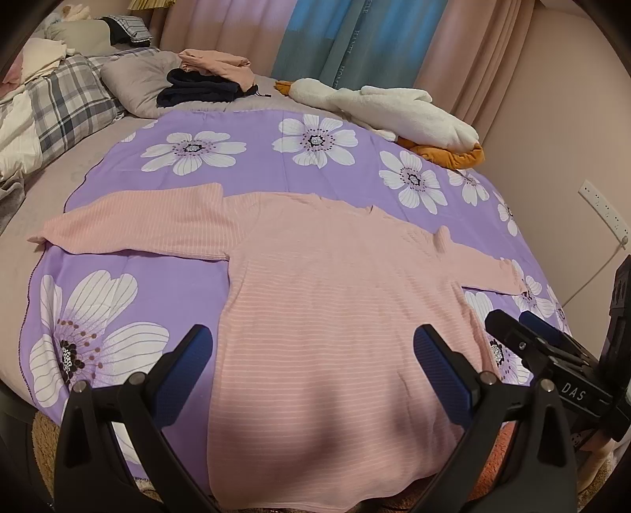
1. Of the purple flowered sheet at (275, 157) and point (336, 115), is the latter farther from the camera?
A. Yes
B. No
A.
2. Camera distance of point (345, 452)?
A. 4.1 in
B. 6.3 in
B.
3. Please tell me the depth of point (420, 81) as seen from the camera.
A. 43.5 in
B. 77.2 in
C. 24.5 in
A.
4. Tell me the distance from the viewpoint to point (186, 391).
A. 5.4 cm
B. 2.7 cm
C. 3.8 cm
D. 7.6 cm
D.
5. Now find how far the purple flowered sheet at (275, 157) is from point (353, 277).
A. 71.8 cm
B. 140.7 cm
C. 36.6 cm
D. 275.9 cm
C.
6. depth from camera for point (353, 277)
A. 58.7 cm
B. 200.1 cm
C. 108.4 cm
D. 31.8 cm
D.
